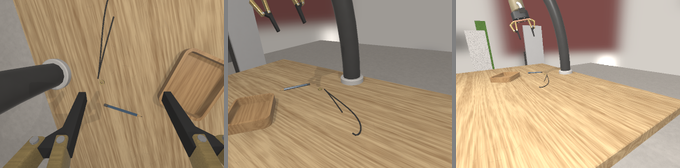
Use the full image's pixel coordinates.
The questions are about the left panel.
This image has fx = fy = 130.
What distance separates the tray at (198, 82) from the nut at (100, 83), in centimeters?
roughly 24.9cm
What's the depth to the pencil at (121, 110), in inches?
roughly 14.3in
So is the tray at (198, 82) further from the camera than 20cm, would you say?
yes
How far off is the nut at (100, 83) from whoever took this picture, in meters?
roughly 0.358m
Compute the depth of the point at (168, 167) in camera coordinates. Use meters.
roughly 0.383m
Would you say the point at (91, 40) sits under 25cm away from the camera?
no
